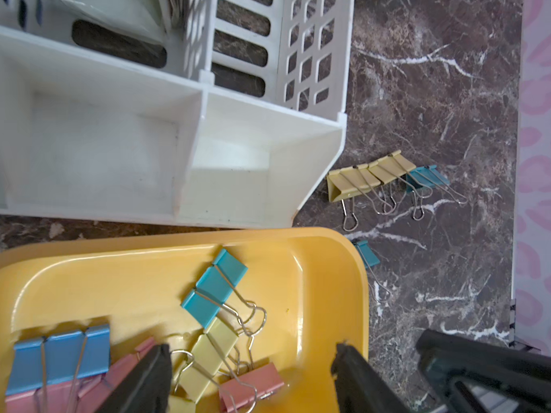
The blue clip at x=26, y=365 fixed: must the gripper move left to align with it? Reply YES or NO. YES
Answer right or left: where is the pink clip at x=265, y=379 relative to the blue clip at x=26, y=365 in the photo? right
